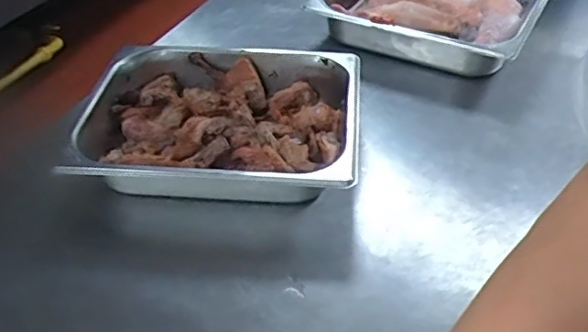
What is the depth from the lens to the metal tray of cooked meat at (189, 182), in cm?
71.6
